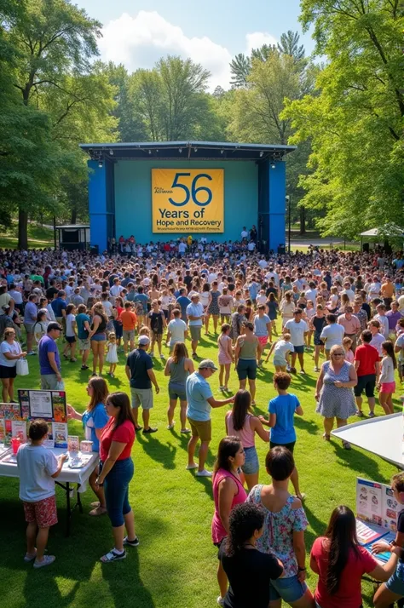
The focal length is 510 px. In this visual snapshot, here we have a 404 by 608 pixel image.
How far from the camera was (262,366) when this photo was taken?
1075 cm

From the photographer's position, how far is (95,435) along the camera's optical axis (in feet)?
16.5

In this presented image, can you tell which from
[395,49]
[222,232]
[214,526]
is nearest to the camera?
[214,526]

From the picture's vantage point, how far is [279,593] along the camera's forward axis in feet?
11.0

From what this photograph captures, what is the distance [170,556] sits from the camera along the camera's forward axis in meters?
4.57

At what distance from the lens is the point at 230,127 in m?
47.2

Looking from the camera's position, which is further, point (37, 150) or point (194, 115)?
point (194, 115)

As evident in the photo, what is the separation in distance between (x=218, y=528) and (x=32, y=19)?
31331 millimetres

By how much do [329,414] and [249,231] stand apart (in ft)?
86.8

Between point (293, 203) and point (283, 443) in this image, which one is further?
point (293, 203)

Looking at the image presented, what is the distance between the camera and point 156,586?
4195mm

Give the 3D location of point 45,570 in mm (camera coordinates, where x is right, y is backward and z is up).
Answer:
(-1335, -4387, -2273)

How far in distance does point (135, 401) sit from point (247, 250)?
22946mm

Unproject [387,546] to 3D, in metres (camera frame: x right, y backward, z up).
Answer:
(1.30, -3.61, -1.70)

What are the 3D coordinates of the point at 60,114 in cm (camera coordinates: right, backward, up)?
(-889, -3238, 1195)

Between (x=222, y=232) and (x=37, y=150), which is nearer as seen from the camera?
(x=37, y=150)

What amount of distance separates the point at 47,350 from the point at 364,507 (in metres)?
4.63

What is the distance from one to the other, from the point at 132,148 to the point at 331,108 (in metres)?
11.1

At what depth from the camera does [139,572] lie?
14.3 feet

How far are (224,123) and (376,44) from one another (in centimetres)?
3843

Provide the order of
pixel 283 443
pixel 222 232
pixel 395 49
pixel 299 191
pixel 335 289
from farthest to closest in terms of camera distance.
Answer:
1. pixel 299 191
2. pixel 222 232
3. pixel 395 49
4. pixel 335 289
5. pixel 283 443

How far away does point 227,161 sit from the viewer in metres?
31.6

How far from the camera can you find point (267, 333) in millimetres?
9875
